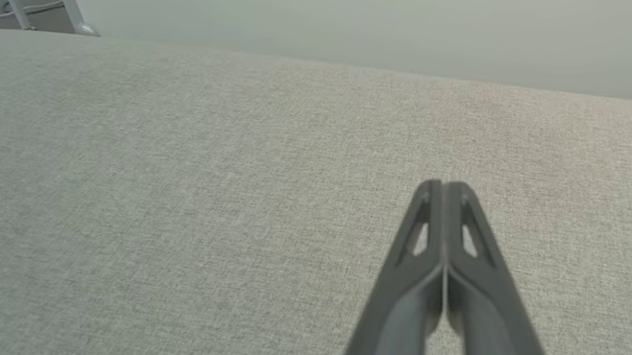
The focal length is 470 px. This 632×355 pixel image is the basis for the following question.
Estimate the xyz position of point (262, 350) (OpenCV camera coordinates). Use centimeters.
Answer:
(-2.4, 8.3, 24.3)

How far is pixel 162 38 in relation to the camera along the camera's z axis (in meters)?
0.847

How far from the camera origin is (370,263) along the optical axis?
27.0 centimetres

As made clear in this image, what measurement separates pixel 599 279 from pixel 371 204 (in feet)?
0.470

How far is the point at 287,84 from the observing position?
0.443m

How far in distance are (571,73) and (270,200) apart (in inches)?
19.33

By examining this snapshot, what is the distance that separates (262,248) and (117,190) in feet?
0.372

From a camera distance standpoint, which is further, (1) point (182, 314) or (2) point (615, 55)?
(2) point (615, 55)

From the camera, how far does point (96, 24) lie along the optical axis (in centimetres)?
88.8

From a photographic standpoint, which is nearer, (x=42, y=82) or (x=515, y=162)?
(x=515, y=162)

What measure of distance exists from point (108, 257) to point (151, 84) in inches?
7.86

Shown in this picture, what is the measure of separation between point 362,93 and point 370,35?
0.967ft

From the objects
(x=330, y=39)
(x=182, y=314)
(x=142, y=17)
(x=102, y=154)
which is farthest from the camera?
(x=142, y=17)

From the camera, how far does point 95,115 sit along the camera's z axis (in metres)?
0.414

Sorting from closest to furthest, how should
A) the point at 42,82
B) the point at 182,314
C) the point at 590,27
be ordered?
the point at 182,314, the point at 42,82, the point at 590,27

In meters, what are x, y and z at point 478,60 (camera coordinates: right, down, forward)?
(0.227, -0.166, 0.633)

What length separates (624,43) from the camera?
0.536m

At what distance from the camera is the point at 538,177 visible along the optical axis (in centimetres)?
30.9

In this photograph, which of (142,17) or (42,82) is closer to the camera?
(42,82)

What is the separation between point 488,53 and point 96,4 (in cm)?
64.9

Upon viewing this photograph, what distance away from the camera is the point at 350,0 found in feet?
2.156

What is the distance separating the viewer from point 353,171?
331 mm

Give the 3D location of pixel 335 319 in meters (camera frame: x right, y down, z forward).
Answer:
(0.011, 0.072, 0.247)
